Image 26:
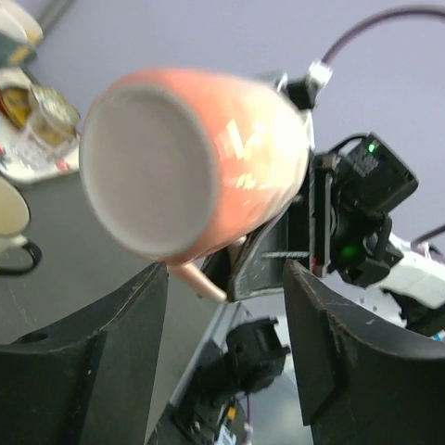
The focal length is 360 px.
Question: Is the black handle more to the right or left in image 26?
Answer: left

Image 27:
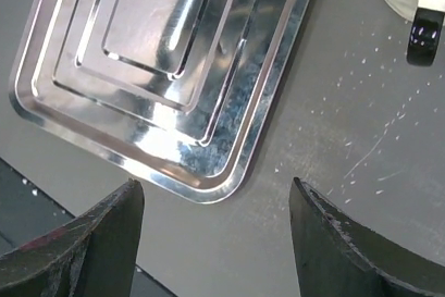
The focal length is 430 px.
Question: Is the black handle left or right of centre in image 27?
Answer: right

